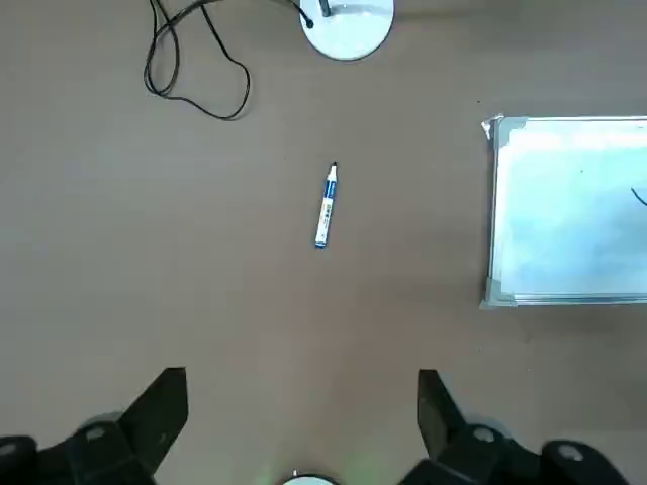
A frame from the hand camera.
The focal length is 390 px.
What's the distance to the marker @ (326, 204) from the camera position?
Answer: Around 24.2in.
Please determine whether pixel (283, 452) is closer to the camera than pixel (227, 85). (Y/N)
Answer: N
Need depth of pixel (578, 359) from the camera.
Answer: Somewhere near 25.9in.
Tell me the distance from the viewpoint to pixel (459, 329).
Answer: Maybe 25.7in.
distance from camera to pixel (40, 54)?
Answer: The camera is 23.5in from pixel (40, 54).
